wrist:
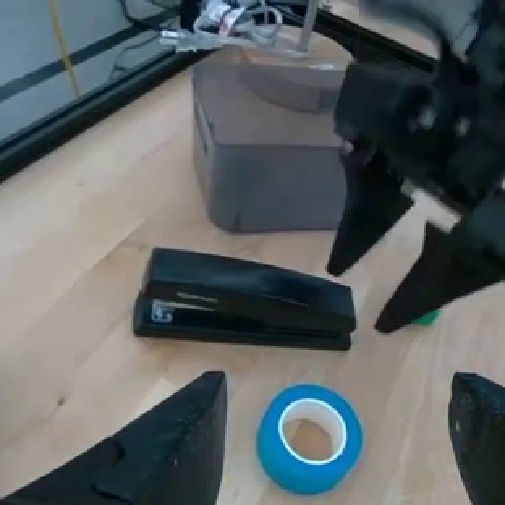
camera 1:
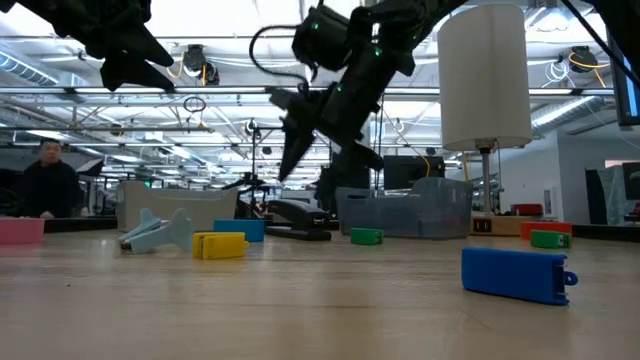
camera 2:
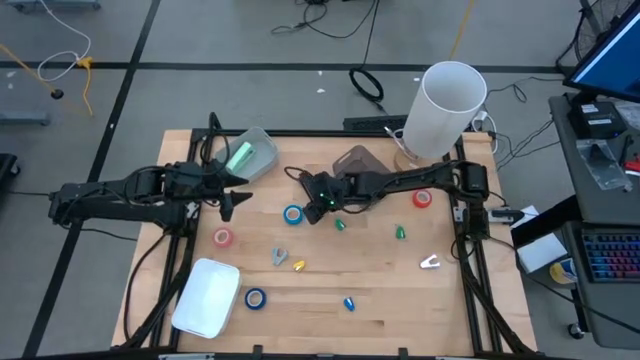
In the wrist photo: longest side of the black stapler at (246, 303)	0.144m
